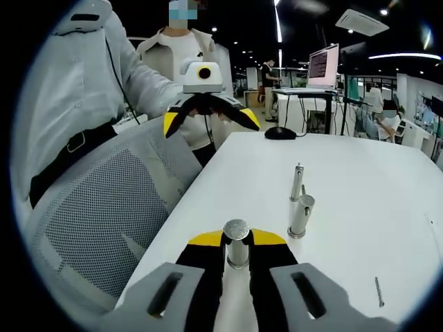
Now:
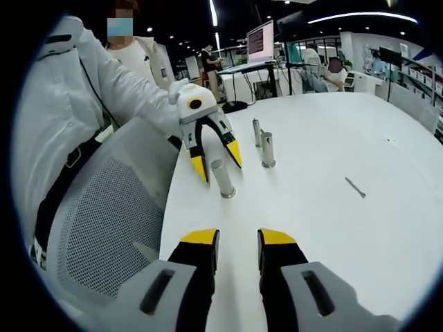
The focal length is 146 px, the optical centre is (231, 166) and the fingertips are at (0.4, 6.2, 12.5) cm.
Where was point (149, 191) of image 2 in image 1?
[160, 192]
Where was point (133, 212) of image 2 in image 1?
[133, 208]
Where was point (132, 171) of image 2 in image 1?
[146, 169]
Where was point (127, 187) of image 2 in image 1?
[136, 182]
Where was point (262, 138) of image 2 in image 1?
[301, 202]
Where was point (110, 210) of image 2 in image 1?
[108, 201]
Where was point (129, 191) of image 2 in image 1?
[136, 187]
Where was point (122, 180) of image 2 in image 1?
[129, 176]
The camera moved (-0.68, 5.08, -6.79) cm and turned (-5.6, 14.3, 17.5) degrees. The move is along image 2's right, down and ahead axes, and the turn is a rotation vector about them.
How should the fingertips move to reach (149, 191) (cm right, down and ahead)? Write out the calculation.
In image 1: (160, 192)
Lens distortion: too large to triangulate
Estimated depth ~ 26.7 cm
Right of the camera ~ -17.0 cm
Down from the camera ~ 5.4 cm
Offset = (right, down, depth) - fingertips = (-17.0, 5.4, 26.7) - (0.4, 6.2, 12.5) = (-17.4, -0.8, 14.2) cm
Would closing now pinch that exact spot? no
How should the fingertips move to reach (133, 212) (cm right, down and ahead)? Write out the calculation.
In image 1: (133, 208)
Lens distortion: too large to triangulate
Estimated depth ~ 21.1 cm
Right of the camera ~ -17.8 cm
Down from the camera ~ 8.4 cm
Offset = (right, down, depth) - fingertips = (-17.8, 8.4, 21.1) - (0.4, 6.2, 12.5) = (-18.2, 2.2, 8.6) cm
Would closing now pinch that exact spot? no
